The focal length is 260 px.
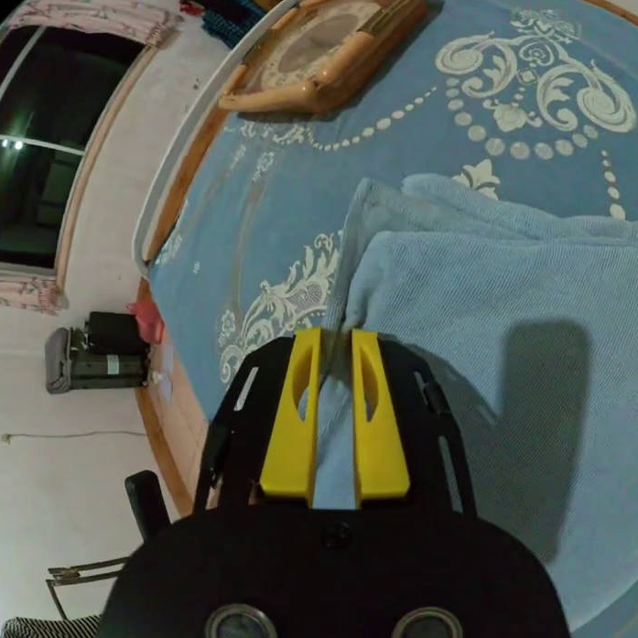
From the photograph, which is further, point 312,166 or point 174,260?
point 174,260

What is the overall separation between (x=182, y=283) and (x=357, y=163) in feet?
1.484

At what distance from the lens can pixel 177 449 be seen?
194.3 centimetres

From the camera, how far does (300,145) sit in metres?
0.349

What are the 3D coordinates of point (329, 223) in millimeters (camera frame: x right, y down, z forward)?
(11, -114, 296)

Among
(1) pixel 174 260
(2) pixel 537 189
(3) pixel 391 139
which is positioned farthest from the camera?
(1) pixel 174 260

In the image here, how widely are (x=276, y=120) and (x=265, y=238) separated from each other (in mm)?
256

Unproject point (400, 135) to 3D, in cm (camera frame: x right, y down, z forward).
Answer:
(8.9, -21.3, 24.4)

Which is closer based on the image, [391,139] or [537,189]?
[537,189]

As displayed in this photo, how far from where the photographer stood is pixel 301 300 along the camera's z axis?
310 mm

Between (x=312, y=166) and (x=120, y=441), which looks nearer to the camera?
(x=312, y=166)

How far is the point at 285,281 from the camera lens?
0.332 meters

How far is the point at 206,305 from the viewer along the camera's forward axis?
1.503 ft

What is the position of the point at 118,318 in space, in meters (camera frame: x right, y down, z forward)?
(-2.210, -0.055, 2.354)

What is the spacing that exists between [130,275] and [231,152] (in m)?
2.759

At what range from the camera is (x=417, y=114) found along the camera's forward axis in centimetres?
23.1

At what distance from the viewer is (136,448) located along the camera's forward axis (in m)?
1.916

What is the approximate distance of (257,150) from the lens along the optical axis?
423 millimetres

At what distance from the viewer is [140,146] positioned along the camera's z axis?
1.853 m

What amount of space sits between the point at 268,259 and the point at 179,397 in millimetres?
2044

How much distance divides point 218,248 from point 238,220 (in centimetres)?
6.9

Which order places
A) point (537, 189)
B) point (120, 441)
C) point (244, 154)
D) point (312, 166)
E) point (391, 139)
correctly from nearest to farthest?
point (537, 189) < point (391, 139) < point (312, 166) < point (244, 154) < point (120, 441)

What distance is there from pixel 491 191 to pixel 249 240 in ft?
1.102
